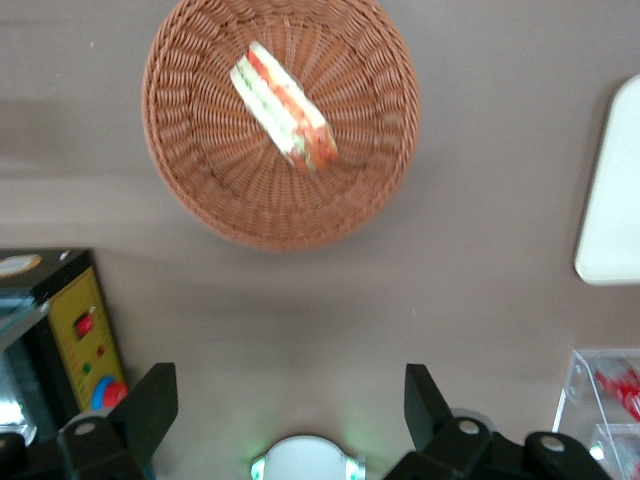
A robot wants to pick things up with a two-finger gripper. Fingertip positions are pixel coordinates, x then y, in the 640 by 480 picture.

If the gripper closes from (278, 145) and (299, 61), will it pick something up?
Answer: No

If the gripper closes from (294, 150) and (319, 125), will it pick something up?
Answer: No

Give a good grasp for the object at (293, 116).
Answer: [[257, 149], [328, 88]]

